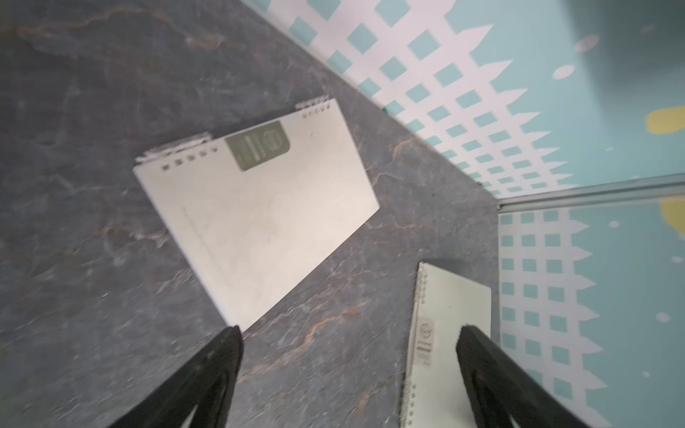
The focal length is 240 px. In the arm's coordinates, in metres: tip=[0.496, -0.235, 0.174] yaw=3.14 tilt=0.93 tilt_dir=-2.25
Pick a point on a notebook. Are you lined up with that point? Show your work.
Notebook: pixel (260, 197)
Where the gripper would land if lowered vertically: (235, 299)
Gap right in the picture ≈ 0.014 m
Gap up in the picture ≈ 0.087 m
Picture right, in the arm's axes = (cos(yaw), sin(yaw)) = (cos(3.14), sin(3.14)) = (-1.000, 0.002)
Picture up, in the arm's axes = (-sin(yaw), cos(yaw)) = (-0.002, -1.000)
Move = gap right × picture right + gap up × picture up = 0.014 × (-1.000, 0.002) + 0.087 × (-0.002, -1.000) = (-0.014, -0.087) m
New position = tip + move = (0.496, -0.235) + (-0.014, -0.087) = (0.482, -0.322) m
Length of the move = √((-0.014)² + (-0.087)²) = 0.088 m
Lined up (within 0.02 m)? 0.088 ≥ 0.02, so no
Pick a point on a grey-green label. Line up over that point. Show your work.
Grey-green label: pixel (262, 143)
Where the gripper would land if lowered vertically: (235, 299)
Gap right in the picture ≈ 0.014 m
Gap up in the picture ≈ 0.140 m
Picture right, in the arm's axes = (cos(yaw), sin(yaw)) = (cos(3.14), sin(3.14)) = (-1.000, 0.002)
Picture up, in the arm's axes = (-sin(yaw), cos(yaw)) = (-0.002, -1.000)
Move = gap right × picture right + gap up × picture up = 0.014 × (-1.000, 0.002) + 0.140 × (-0.002, -1.000) = (-0.014, -0.140) m
New position = tip + move = (0.496, -0.235) + (-0.014, -0.140) = (0.482, -0.375) m
Length of the move = √((-0.014)² + (-0.140)²) = 0.141 m
Lined up before moving (within 0.02 m)? 0.141 ≥ 0.02, so no
